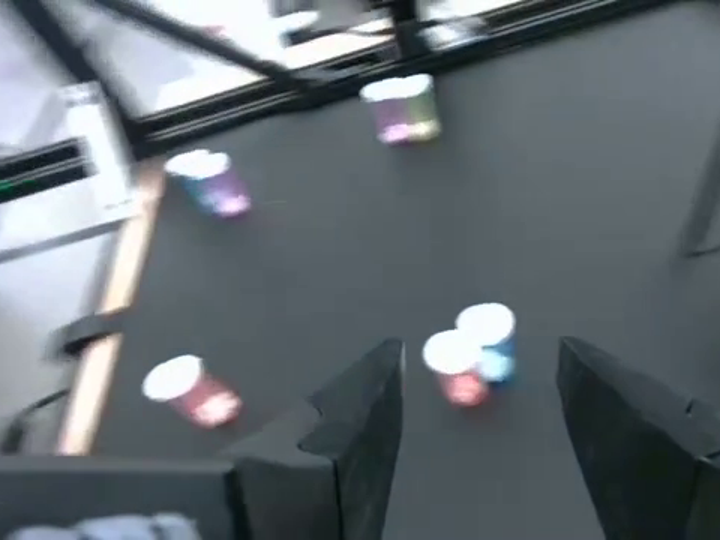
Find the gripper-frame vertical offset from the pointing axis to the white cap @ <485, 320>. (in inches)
down by 2.9
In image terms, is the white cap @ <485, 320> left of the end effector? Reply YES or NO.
NO
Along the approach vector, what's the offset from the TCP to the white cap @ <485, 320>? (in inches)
6.6
